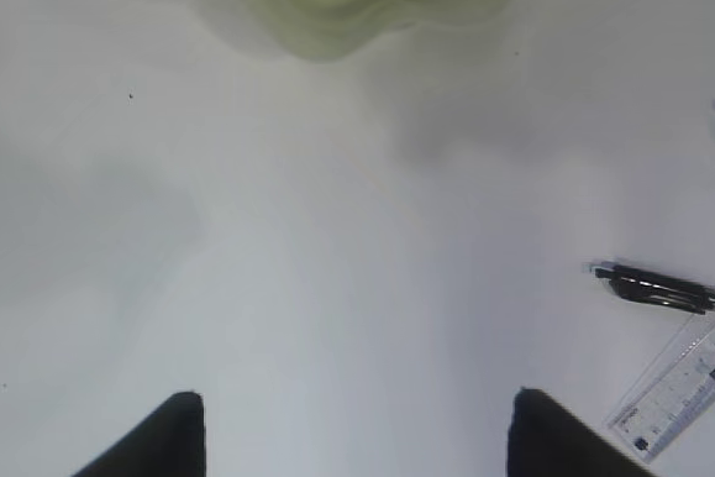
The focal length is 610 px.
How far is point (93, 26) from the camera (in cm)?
30.5
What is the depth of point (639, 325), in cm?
30.6
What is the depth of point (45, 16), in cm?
30.5
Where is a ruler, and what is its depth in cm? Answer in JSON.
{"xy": [705, 371], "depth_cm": 30.6}
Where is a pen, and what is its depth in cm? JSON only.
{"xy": [642, 287], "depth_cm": 30.1}
